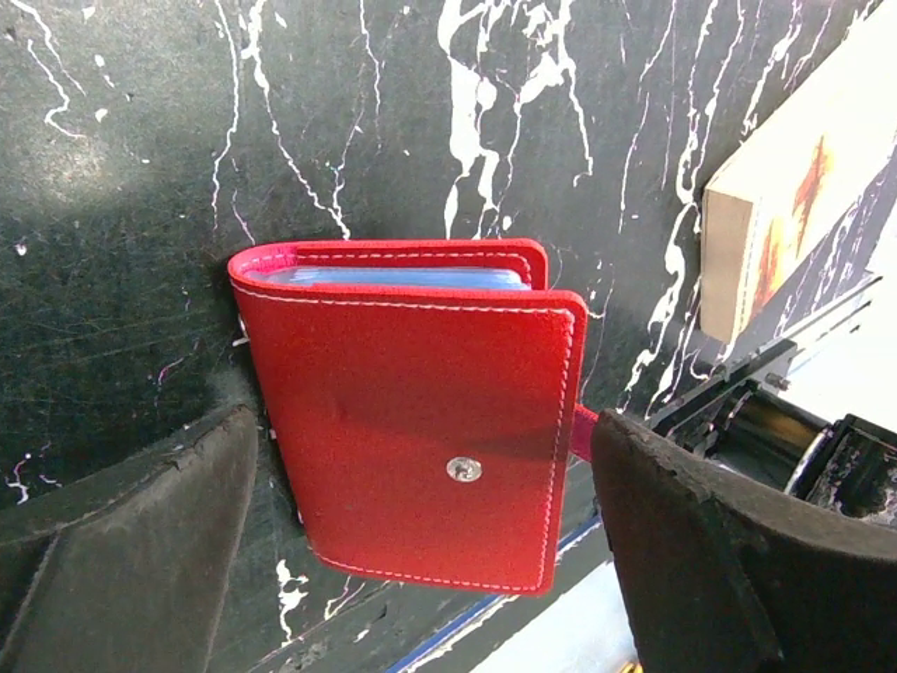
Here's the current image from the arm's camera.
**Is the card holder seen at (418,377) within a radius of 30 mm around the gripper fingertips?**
Yep

